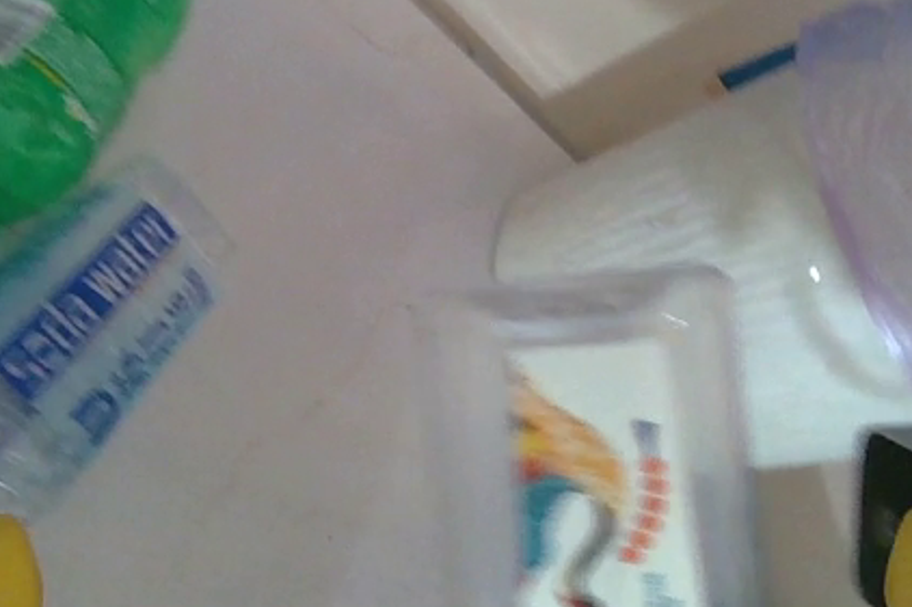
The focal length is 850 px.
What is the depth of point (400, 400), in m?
0.435
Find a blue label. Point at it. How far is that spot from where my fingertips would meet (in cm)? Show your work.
Where the fingertips would meet: pixel (460, 556), depth ≈ 9.4 cm
Blue label: pixel (39, 351), depth ≈ 22.6 cm
Ahead = object depth − fingertip depth = 22.6 − 9.4 = 13.2 cm
Right of the fingertips ≈ -11.0 cm
Down from the fingertips ≈ -0.5 cm
Distance = √(ahead² + right² + down²) = √(13.2² + (-11.0)² + (-0.5)²) = 17.2 cm
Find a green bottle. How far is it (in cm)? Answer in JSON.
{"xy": [16, 96], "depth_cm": 24.5}
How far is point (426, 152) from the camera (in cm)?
53.5
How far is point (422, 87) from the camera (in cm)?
55.6
